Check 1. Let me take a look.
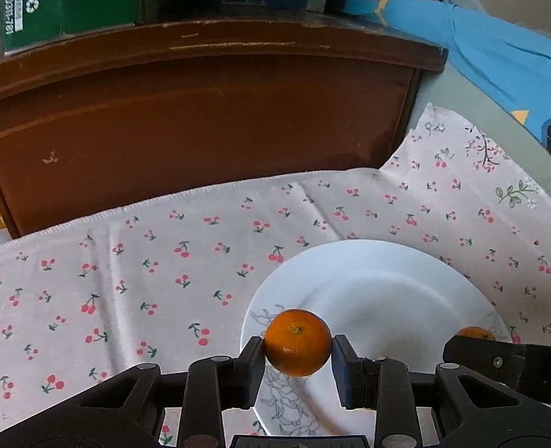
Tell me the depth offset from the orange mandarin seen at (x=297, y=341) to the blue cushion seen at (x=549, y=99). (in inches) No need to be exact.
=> 3
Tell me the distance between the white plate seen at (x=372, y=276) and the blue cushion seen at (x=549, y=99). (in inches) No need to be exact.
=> 9
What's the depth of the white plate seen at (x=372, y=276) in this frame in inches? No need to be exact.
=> 10
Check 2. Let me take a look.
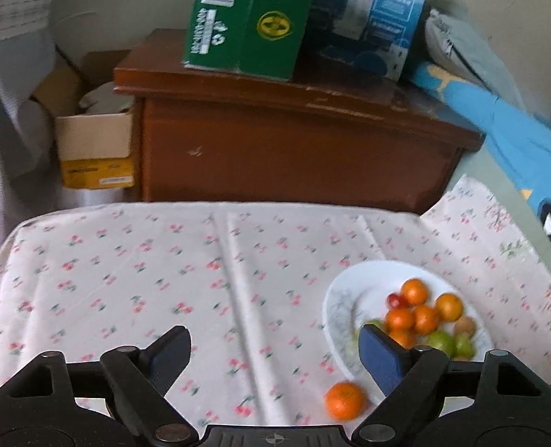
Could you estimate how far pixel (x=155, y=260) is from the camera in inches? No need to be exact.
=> 13
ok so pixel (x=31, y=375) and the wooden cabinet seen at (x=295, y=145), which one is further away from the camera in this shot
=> wooden cabinet seen at (x=295, y=145)
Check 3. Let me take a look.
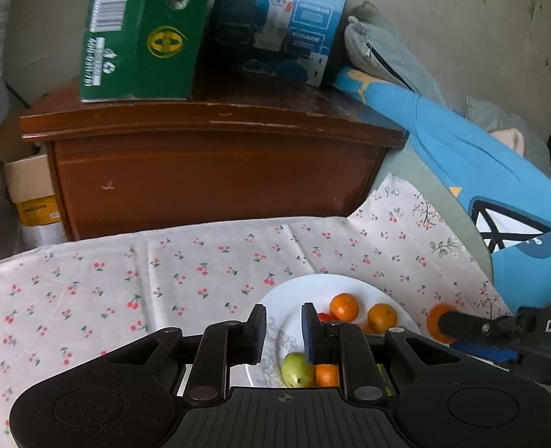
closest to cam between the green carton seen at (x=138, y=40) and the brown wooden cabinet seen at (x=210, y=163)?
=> green carton
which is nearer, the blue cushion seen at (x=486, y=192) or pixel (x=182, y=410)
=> pixel (x=182, y=410)
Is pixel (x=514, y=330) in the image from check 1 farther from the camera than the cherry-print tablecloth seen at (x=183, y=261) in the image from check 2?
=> no
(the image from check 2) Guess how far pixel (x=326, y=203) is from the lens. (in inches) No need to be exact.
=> 19
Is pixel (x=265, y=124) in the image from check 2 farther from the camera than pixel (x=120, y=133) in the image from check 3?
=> yes
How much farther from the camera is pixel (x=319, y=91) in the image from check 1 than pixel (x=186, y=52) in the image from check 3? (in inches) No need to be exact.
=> 4
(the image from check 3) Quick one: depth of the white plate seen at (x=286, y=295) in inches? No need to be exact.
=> 11
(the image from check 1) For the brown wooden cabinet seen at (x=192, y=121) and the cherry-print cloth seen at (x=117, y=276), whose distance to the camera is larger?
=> brown wooden cabinet
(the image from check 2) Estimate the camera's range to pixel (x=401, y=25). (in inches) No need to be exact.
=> 20
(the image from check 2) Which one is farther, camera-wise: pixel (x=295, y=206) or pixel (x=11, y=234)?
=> pixel (x=295, y=206)
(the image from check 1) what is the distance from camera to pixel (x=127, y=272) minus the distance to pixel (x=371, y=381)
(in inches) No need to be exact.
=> 6
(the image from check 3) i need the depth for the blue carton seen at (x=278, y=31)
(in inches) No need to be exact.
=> 17
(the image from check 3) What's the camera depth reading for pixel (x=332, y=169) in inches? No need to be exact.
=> 15
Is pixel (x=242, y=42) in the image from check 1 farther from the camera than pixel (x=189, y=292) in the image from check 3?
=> no
